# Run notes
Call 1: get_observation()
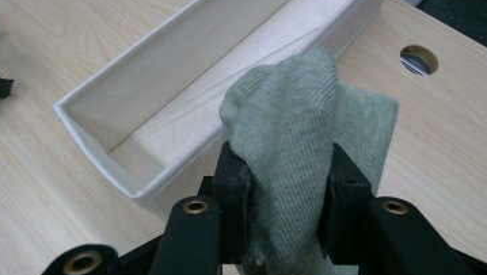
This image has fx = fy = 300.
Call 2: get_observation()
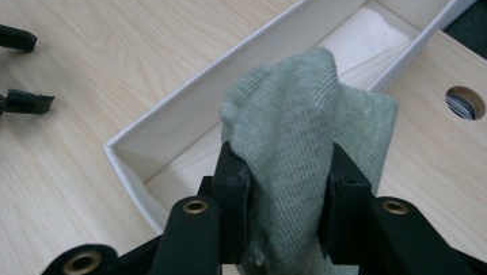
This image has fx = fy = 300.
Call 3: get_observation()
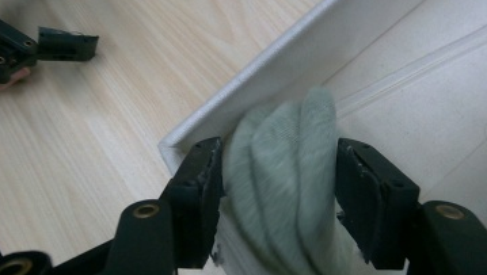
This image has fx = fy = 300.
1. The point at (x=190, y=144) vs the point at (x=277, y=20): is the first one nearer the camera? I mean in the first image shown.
yes
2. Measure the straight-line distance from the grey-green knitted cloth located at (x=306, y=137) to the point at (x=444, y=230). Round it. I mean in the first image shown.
The real-world distance between the grey-green knitted cloth located at (x=306, y=137) and the point at (x=444, y=230) is approximately 0.29 metres.
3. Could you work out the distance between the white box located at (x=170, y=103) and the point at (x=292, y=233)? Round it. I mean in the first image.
Measured in 3D, the distance from the white box located at (x=170, y=103) to the point at (x=292, y=233) is 0.27 metres.
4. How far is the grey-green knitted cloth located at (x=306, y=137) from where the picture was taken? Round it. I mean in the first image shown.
The grey-green knitted cloth located at (x=306, y=137) sits 0.08 metres from the camera.
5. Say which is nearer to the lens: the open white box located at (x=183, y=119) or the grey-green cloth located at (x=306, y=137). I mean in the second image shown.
Comparing how far the open white box located at (x=183, y=119) and the grey-green cloth located at (x=306, y=137) are from the camera, the nearer is the grey-green cloth.
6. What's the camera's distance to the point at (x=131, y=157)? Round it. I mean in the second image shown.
Measured from the camera, the point at (x=131, y=157) is 0.24 metres away.
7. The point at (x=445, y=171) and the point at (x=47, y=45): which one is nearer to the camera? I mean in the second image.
Looking at the point at (x=445, y=171) and the point at (x=47, y=45), the camera sits closer to the point at (x=445, y=171).
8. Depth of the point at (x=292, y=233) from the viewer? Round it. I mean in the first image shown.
The point at (x=292, y=233) is at a depth of 0.08 metres.
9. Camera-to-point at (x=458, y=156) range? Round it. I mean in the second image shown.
The range from the camera to the point at (x=458, y=156) is 0.32 metres.
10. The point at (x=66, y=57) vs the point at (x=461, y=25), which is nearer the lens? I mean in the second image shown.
The nearer to the camera, of the point at (x=66, y=57) and the point at (x=461, y=25), is the point at (x=66, y=57).
